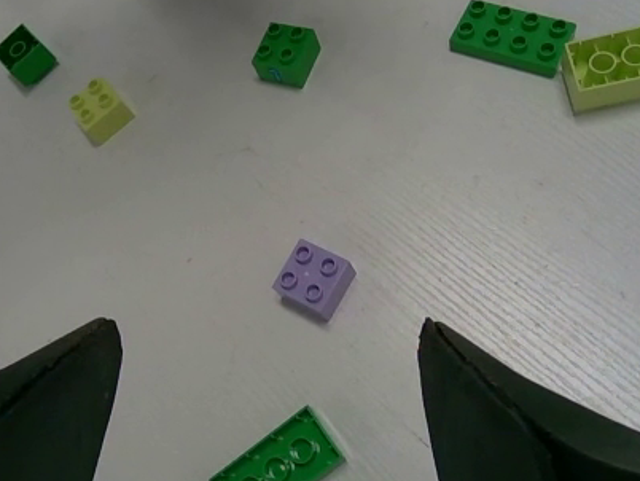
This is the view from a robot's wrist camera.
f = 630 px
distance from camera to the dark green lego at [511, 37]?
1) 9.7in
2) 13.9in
2) 13.9in

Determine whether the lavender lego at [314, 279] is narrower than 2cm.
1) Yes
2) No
2) No

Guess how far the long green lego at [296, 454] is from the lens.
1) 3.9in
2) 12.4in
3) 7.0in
2) 12.4in

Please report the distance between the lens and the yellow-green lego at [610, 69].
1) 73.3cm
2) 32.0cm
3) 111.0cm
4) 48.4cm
2) 32.0cm

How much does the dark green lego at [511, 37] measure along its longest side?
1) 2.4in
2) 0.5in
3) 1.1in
1) 2.4in

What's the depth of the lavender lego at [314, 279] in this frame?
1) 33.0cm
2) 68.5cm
1) 33.0cm

